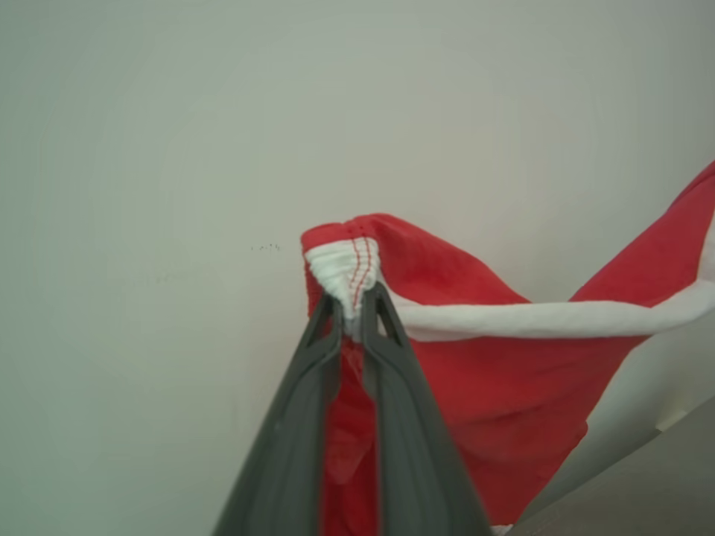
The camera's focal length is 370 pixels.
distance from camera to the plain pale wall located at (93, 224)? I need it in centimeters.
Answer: It's roughly 18.3 centimeters from the lens.
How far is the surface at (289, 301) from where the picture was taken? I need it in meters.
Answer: 0.244 meters from the camera.
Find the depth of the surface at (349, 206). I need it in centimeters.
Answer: That's 24.6 centimeters.
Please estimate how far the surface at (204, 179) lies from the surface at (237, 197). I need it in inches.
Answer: 0.8 inches or so.
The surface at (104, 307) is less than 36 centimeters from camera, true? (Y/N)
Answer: Y.
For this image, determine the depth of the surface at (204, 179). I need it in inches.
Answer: Around 8.0 inches.
